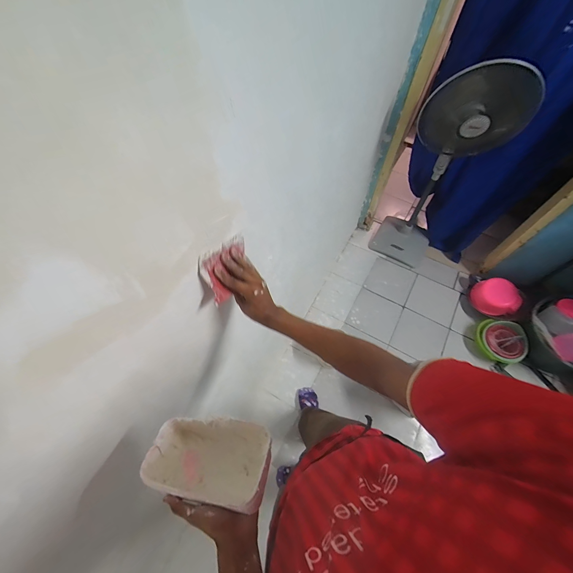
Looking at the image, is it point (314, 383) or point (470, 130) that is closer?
point (470, 130)

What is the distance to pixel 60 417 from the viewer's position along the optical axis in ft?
1.291

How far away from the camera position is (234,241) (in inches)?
20.93

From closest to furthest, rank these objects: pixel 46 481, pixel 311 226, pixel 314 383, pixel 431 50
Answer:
pixel 46 481 < pixel 431 50 < pixel 314 383 < pixel 311 226

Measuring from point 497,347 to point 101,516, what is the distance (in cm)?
210.1

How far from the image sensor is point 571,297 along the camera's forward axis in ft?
4.826

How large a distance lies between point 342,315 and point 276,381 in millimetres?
585

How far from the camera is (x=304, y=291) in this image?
74.91 inches

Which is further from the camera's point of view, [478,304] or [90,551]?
[478,304]

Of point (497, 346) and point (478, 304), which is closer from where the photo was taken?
point (497, 346)

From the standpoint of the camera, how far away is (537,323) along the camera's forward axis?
4.939ft

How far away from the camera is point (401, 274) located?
1929mm

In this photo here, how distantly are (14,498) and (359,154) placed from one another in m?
1.939

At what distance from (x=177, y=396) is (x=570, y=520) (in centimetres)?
60.1

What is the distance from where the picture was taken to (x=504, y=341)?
1.601 meters

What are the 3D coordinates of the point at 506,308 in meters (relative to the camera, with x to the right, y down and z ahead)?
(1.355, 0.136, 1.702)

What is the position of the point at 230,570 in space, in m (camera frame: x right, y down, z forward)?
(-0.075, 0.383, 0.373)

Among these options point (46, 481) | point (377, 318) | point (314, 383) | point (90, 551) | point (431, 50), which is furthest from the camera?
point (377, 318)

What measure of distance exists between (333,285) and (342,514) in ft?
5.173

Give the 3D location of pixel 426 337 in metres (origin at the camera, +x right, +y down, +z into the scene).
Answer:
(0.872, 0.320, 1.727)

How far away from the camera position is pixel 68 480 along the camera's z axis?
1.388 feet

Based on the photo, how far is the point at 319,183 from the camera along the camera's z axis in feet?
6.643

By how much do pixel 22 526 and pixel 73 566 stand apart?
0.964 metres
